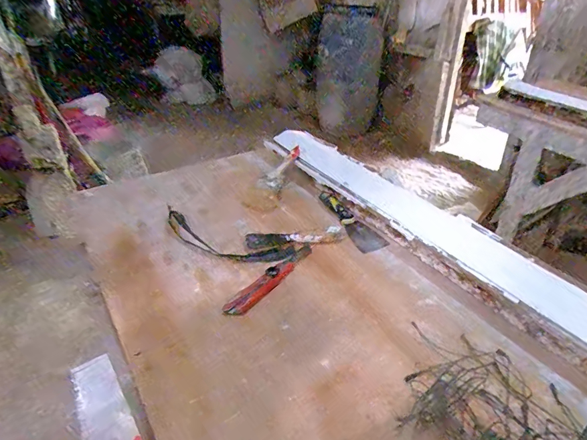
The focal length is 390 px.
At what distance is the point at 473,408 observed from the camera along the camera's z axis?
0.438 meters

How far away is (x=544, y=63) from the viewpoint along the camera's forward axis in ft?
6.349

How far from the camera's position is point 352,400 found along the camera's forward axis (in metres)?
0.454

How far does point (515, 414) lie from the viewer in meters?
0.427

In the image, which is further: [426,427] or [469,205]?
[469,205]

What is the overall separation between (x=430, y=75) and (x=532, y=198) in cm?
155.8

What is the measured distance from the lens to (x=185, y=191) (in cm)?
95.0

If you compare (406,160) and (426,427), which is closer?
(426,427)

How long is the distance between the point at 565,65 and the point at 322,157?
1.706 metres

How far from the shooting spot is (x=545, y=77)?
192.9cm

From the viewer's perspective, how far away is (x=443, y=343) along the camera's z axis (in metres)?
0.518

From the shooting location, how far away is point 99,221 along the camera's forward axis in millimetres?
909

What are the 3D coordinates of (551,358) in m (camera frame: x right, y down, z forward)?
(0.336, 0.181, 0.487)

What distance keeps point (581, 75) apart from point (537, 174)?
895mm

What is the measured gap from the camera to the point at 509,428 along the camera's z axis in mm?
415

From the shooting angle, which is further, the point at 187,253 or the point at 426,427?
the point at 187,253

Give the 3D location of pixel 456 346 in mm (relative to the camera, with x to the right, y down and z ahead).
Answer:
(218, 169, 510)

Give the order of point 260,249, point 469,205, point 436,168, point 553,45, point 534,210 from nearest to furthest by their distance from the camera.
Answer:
1. point 260,249
2. point 534,210
3. point 553,45
4. point 469,205
5. point 436,168

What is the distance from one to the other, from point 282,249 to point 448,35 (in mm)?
2328

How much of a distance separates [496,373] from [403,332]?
12.3 cm

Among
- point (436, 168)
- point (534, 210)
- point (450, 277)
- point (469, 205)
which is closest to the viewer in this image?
point (450, 277)

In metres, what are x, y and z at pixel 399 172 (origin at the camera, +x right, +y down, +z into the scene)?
(0.719, -0.318, 2.606)

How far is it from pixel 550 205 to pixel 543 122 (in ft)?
0.923
